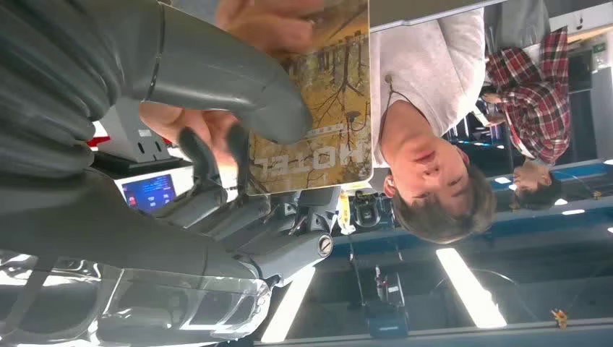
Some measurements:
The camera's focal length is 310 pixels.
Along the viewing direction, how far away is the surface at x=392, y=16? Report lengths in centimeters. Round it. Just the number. 22
